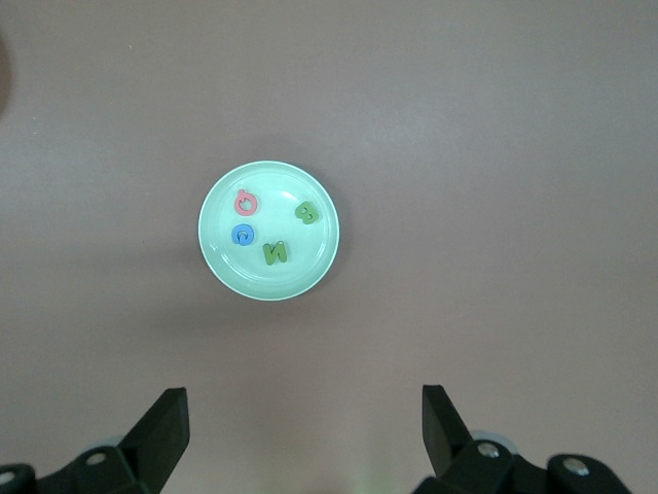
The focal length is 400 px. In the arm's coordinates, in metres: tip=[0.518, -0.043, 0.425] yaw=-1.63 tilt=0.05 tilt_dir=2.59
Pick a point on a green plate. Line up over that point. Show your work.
Green plate: at (268, 218)
Spot straight below the gripper: (327, 244)
Offset right in the image: about -0.084 m
Offset up in the image: about 0.037 m
Image right, in the arm's axes = (cos(yaw), sin(yaw)) = (cos(-1.63), sin(-1.63)) = (-0.059, -0.998)
Image up, in the arm's axes = (-sin(yaw), cos(yaw)) = (0.998, -0.059)
Move = offset right * image right + offset up * image up = -0.084 * (-0.059, -0.998) + 0.037 * (0.998, -0.059) = (0.042, 0.082) m
Target = tip + move = (0.518, -0.043) + (0.042, 0.082) = (0.560, 0.039) m
Distance to move = sqrt(0.042^2 + 0.082^2) = 0.092 m
Lined up before moving (within 0.02 m)? 0.092 >= 0.02, so no
